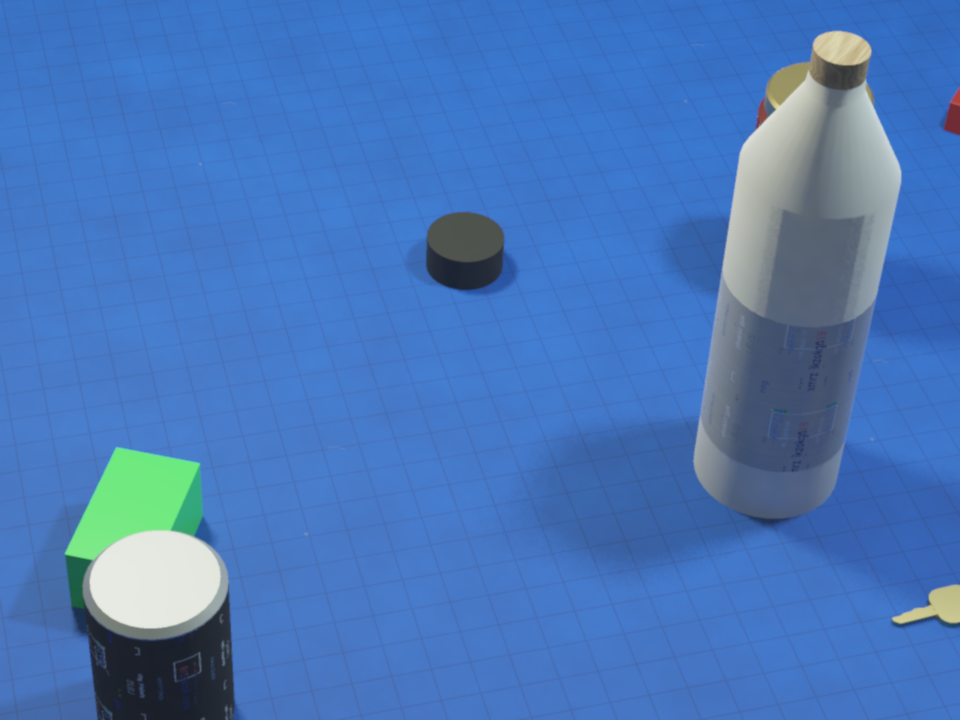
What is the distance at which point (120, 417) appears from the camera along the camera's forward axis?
1.392 m

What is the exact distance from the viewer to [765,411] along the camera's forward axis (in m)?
1.295

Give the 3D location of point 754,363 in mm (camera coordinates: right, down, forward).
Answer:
(155, 2, 1276)

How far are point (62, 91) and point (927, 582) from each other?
722 millimetres

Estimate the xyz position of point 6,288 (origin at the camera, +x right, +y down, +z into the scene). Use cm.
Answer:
(-30.9, -4.7, 147.4)

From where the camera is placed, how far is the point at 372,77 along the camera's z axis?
5.451ft

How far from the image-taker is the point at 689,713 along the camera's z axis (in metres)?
1.242

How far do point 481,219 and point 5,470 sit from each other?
14.24 inches

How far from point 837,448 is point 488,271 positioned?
279mm

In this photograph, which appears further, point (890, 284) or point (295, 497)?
point (890, 284)

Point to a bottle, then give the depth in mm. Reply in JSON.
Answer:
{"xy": [797, 291], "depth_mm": 1230}

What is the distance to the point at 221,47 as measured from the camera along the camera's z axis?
168.1cm

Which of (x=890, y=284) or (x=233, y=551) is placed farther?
(x=890, y=284)

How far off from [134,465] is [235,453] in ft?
0.288

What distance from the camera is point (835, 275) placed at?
1222 mm

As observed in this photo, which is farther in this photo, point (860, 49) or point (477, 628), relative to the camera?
point (477, 628)

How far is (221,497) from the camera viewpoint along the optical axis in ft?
4.416

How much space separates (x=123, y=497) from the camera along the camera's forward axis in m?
1.283
